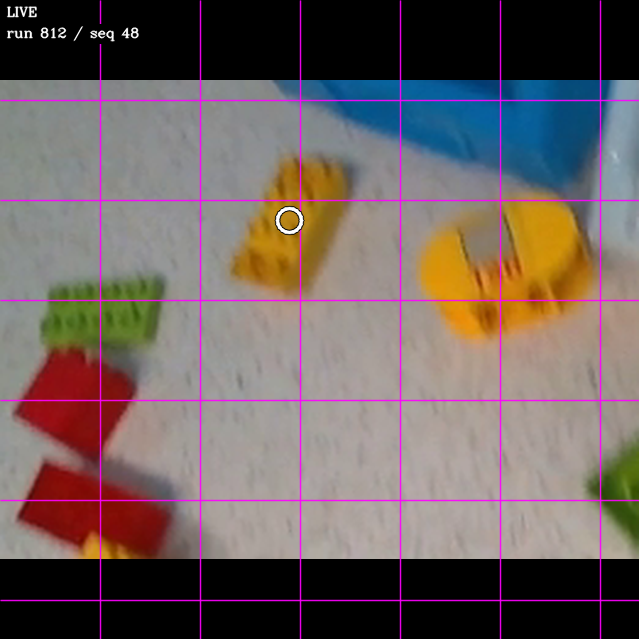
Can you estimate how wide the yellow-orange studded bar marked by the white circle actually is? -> 4cm
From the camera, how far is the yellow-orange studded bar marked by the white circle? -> 42cm
